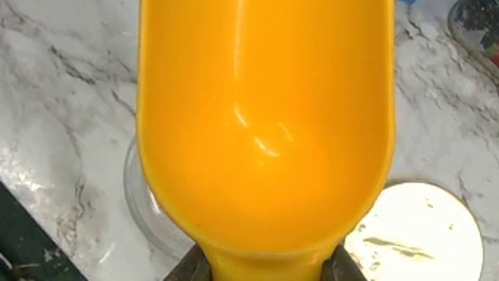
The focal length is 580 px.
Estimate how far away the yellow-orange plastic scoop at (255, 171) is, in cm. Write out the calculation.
Actual span ≈ 5.3 cm
Edge pixels: (145, 171), (387, 171)
Span in the image = 387 - 145 = 242 px
Distance from the camera = focal length · actual span / span in the image = 580 · 5.3 / 242 = 12.7 cm
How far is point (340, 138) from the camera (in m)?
0.134
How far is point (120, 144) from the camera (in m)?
0.314
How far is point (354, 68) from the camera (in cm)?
13.5
